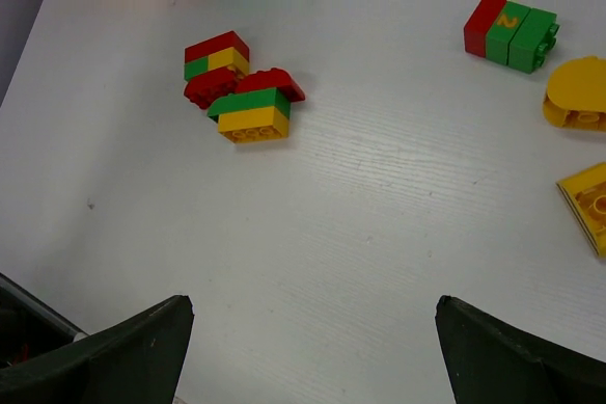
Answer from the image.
**If the arm carries something sideways from the green brick @ 533,42 to the yellow brick @ 228,57, which direction does it move across the picture, left or right?**
left

**If the image were mirrored left-to-right, which side would the yellow brick @ 228,57 be on relative to the green brick @ 533,42, right or left?**
right

